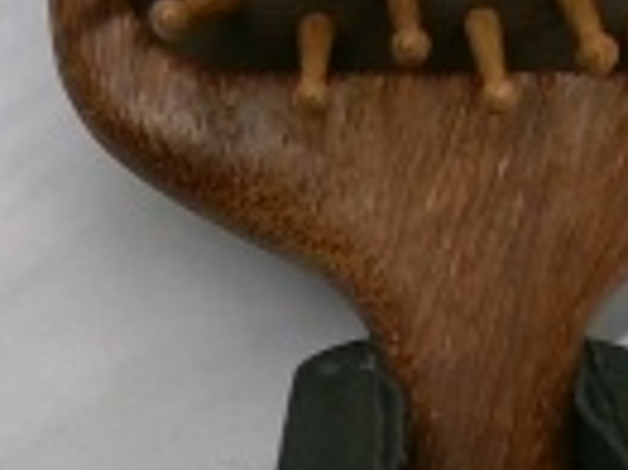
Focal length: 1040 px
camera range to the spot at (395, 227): 84mm.
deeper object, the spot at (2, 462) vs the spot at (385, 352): The spot at (2, 462).
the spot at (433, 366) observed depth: 83mm.
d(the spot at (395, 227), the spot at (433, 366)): 12mm.
